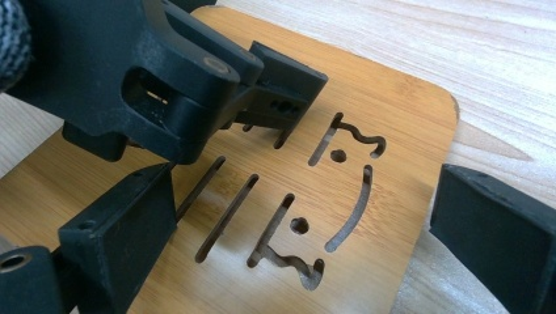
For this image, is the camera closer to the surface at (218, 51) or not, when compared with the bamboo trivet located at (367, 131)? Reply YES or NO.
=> YES
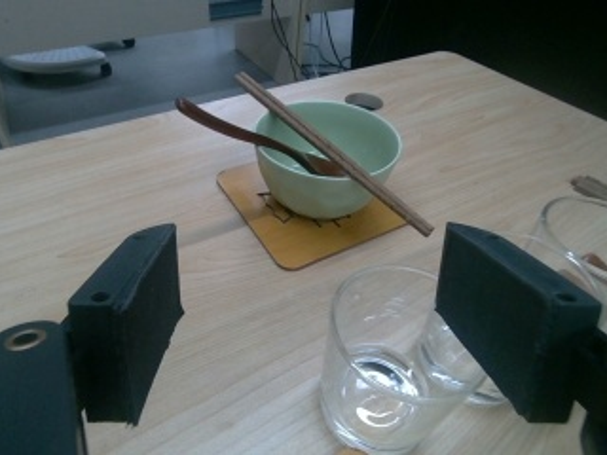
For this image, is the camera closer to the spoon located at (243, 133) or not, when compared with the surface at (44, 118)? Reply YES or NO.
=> YES
